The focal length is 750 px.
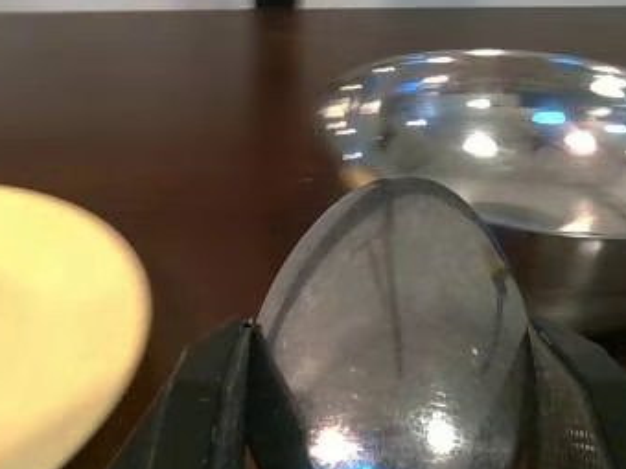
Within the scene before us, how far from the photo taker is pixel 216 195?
35.7 centimetres

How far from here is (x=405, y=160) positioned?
0.32 m

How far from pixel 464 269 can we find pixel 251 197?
0.25 metres

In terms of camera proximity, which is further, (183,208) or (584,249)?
(183,208)

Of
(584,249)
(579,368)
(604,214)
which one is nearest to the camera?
(579,368)

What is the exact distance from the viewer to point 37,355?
250 mm

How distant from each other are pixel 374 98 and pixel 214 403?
0.25 meters

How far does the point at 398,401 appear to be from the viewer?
0.10m

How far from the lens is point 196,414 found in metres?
0.08

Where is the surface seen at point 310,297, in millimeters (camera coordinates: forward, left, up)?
(107, 0, -9)

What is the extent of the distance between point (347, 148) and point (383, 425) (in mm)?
199

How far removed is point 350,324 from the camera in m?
0.10

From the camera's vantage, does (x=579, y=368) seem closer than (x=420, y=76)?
Yes

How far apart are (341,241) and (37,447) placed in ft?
0.46

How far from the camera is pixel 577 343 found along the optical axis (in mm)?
101

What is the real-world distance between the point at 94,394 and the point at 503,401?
15.8cm

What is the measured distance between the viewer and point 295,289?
10.9 cm

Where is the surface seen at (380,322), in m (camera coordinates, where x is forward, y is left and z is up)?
(0.104, -0.009, -0.012)

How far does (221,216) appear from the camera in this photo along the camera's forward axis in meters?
0.34

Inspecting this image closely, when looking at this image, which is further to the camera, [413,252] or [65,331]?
[65,331]

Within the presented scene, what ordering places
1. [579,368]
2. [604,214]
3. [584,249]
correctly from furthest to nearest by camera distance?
[604,214] > [584,249] > [579,368]

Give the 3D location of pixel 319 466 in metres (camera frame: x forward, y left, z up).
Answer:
(0.096, -0.001, -0.030)
